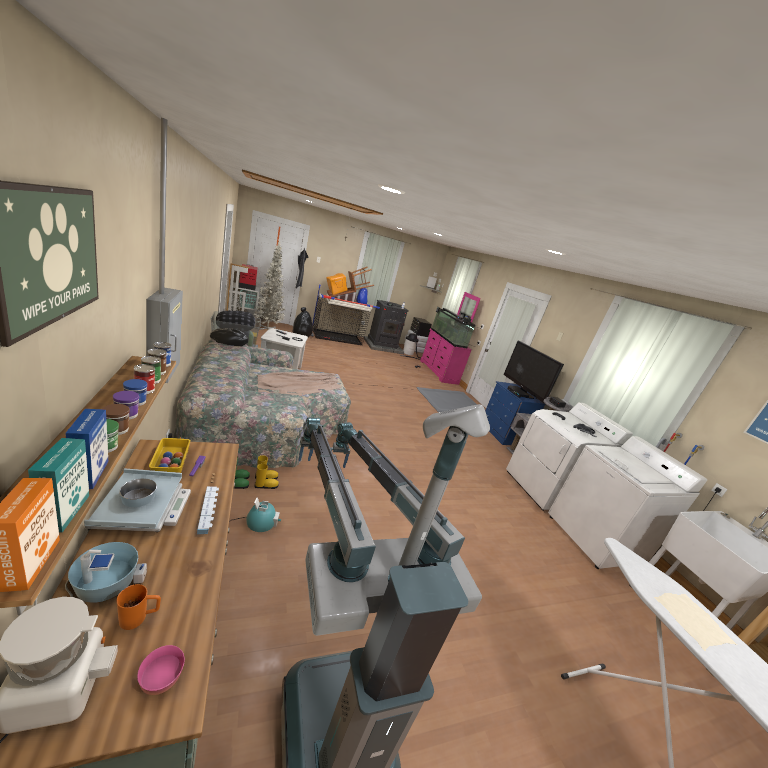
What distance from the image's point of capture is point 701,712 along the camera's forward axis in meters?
2.265

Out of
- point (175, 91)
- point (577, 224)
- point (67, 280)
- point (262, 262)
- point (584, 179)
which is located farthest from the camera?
point (262, 262)

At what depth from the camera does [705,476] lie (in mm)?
3187

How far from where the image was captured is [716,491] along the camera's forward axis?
3077mm

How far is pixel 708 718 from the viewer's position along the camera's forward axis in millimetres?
2242

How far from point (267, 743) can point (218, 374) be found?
8.923 feet

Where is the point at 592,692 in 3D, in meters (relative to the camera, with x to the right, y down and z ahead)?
(1.322, 1.955, 2.204)

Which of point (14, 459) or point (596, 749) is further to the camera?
point (596, 749)

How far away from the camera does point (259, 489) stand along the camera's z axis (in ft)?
10.021

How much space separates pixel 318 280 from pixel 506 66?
7489mm

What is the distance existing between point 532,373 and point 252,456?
3.843 m

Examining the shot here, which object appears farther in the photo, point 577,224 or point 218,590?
point 577,224

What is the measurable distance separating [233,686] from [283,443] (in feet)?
5.936

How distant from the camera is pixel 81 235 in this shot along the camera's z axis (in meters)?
1.125

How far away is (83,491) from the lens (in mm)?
939

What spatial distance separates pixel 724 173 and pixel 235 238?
7.519 m

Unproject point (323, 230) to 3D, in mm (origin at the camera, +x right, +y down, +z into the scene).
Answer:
(-1251, -3174, 7190)

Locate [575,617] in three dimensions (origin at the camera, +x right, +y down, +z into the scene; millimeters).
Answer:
(1478, 1802, 2683)

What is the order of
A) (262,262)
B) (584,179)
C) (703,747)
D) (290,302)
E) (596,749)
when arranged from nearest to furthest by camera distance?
(584,179) < (596,749) < (703,747) < (262,262) < (290,302)

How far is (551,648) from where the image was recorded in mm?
2403

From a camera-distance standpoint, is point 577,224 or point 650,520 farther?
point 650,520

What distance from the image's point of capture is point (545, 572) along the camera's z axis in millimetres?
3026

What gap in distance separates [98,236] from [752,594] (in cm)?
445.6
